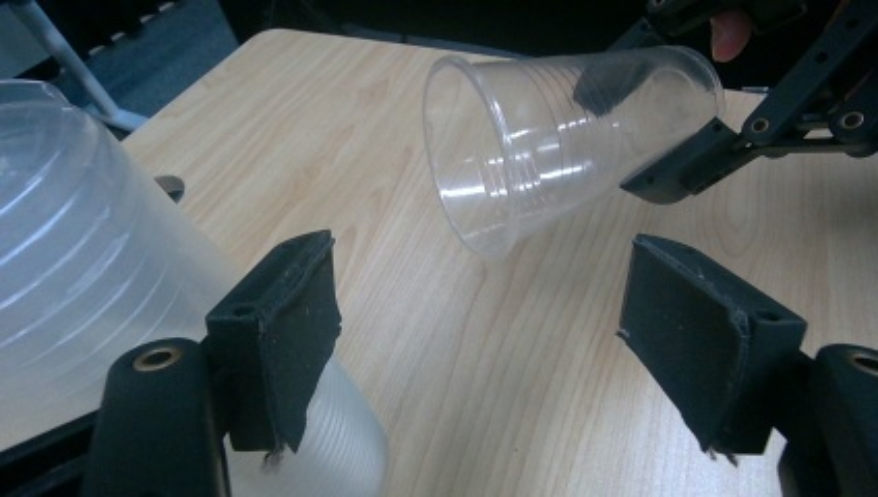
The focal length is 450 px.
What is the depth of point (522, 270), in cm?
26.5
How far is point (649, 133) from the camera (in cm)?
15.5
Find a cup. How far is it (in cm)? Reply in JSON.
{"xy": [543, 127], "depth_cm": 13.7}
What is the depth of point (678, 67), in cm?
16.0
